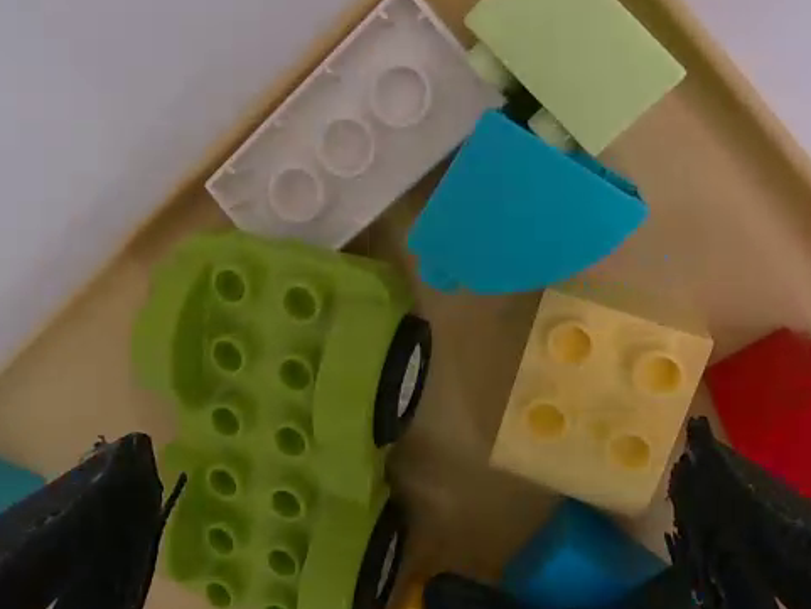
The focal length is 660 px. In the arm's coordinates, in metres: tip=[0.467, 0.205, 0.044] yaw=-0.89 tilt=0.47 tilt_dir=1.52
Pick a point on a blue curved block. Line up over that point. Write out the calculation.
Blue curved block: pixel (520, 215)
Spot straight below the gripper: (507, 345)
Error right in the image ~ 0.008 m
Error up in the image ~ 0.034 m
Image right, in the arm's axes = (cos(yaw), sin(yaw)) = (cos(-0.89), sin(-0.89)) = (0.629, -0.777)
Image up, in the arm's axes = (-sin(yaw), cos(yaw)) = (0.777, 0.629)
Move = error right * image right + error up * image up = 0.008 * (0.629, -0.777) + 0.034 * (0.777, 0.629) = (0.031, 0.015) m
Target = tip + move = (0.467, 0.205) + (0.031, 0.015) = (0.498, 0.220) m
Length of the move = sqrt(0.031**2 + 0.015**2) = 0.034 m
Lined up already (within 0.02 m)? 0.034 >= 0.02, so no
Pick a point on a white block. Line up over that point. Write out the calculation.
White block: pixel (397, 97)
Spot straight below the gripper: (507, 345)
Error right in the image ~ -0.021 m
Error up in the image ~ 0.055 m
Image right, in the arm's axes = (cos(yaw), sin(yaw)) = (cos(-0.89), sin(-0.89)) = (0.629, -0.777)
Image up, in the arm's axes = (-sin(yaw), cos(yaw)) = (0.777, 0.629)
Move = error right * image right + error up * image up = -0.021 * (0.629, -0.777) + 0.055 * (0.777, 0.629) = (0.030, 0.051) m
Target = tip + move = (0.467, 0.205) + (0.030, 0.051) = (0.497, 0.256) m
Length of the move = sqrt(0.030**2 + 0.051**2) = 0.059 m
Lined up already (within 0.02 m)? 0.059 >= 0.02, so no
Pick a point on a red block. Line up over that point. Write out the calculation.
Red block: pixel (805, 414)
Spot straight below the gripper: (507, 345)
Error right in the image ~ 0.056 m
Error up in the image ~ 0.001 m
Image right, in the arm's axes = (cos(yaw), sin(yaw)) = (cos(-0.89), sin(-0.89)) = (0.629, -0.777)
Image up, in the arm's axes = (-sin(yaw), cos(yaw)) = (0.777, 0.629)
Move = error right * image right + error up * image up = 0.056 * (0.629, -0.777) + 0.001 * (0.777, 0.629) = (0.036, -0.043) m
Target = tip + move = (0.467, 0.205) + (0.036, -0.043) = (0.503, 0.162) m
Length of the move = sqrt(0.036**2 + (-0.043)**2) = 0.056 m
Lined up already (within 0.02 m)? 0.056 >= 0.02, so no
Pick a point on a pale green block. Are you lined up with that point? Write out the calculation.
Pale green block: pixel (569, 41)
Spot straight below the gripper: (507, 345)
Error right in the image ~ 0.016 m
Error up in the image ~ 0.063 m
Image right, in the arm's axes = (cos(yaw), sin(yaw)) = (cos(-0.89), sin(-0.89)) = (0.629, -0.777)
Image up, in the arm's axes = (-sin(yaw), cos(yaw)) = (0.777, 0.629)
Move = error right * image right + error up * image up = 0.016 * (0.629, -0.777) + 0.063 * (0.777, 0.629) = (0.059, 0.027) m
Target = tip + move = (0.467, 0.205) + (0.059, 0.027) = (0.526, 0.232) m
Length of the move = sqrt(0.059**2 + 0.027**2) = 0.065 m
Lined up (within 0.02 m)? 0.065 >= 0.02, so no
